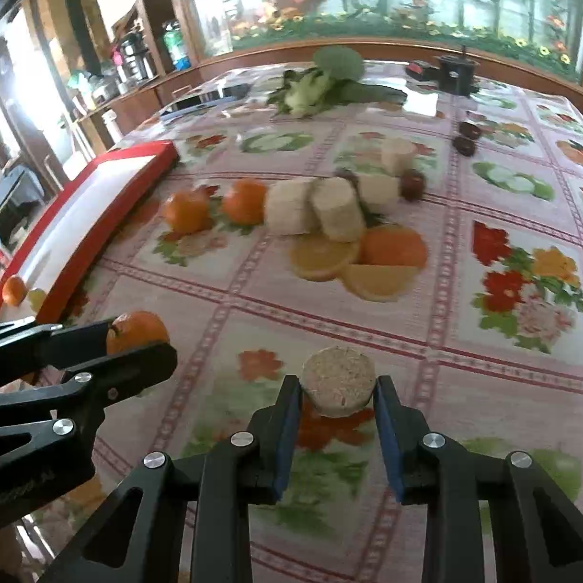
object width the pale cylindrical fruit chunk at <337, 381>	3 cm
the pale cylindrical fruit chunk at <337, 381> observed depth	11 cm
depth to the wooden counter at <145, 95>	95 cm
the wooden counter at <145, 95> ↔ the pale cylindrical fruit chunk at <337, 381> distance	167 cm
